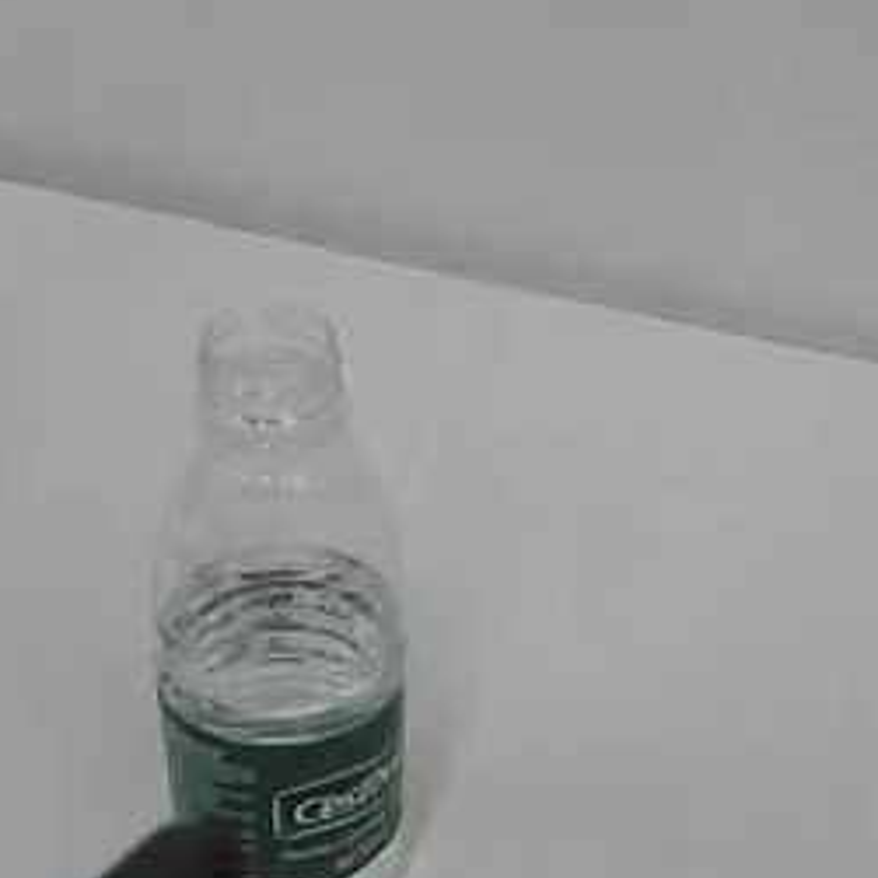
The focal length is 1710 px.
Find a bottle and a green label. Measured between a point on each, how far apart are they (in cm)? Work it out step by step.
Bottle: at (278, 543), depth ≈ 38.4 cm
Green label: at (316, 806), depth ≈ 41.6 cm
Difference across the image ≈ 6.4 cm
Depth difference = 41.6 − 38.4 = 3.2 cm
Distance = √(difference across the image² + depth difference²) = √(6.4² + 3.2²) = 7.2 cm
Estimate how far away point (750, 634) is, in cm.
56.2
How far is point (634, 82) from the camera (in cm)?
65.6
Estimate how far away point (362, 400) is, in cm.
63.5
